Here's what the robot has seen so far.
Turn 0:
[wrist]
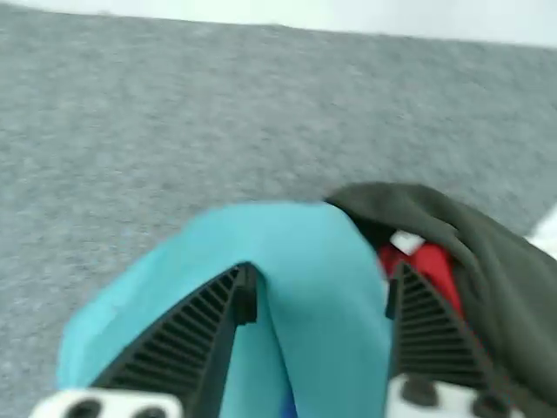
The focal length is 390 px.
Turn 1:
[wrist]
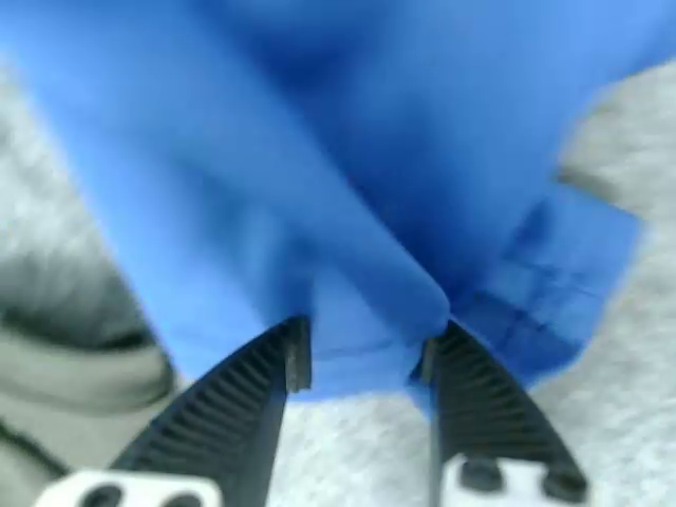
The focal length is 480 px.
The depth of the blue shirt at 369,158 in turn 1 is 13.2 cm.
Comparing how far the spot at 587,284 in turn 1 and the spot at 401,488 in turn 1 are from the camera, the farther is the spot at 401,488 in turn 1.
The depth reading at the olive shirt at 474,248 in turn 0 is 23.3 cm.
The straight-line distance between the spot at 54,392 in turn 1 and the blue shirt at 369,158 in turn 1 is 11.1 cm.
